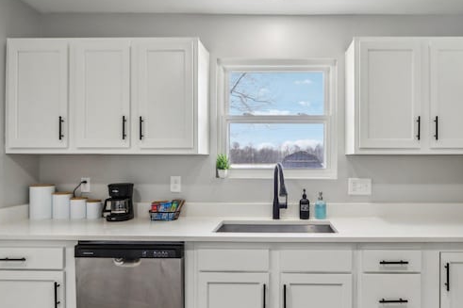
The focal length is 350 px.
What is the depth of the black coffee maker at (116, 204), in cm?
245.5
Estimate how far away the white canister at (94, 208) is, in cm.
250.4
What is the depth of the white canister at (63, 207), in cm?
248.4
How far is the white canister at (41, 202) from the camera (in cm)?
247.3
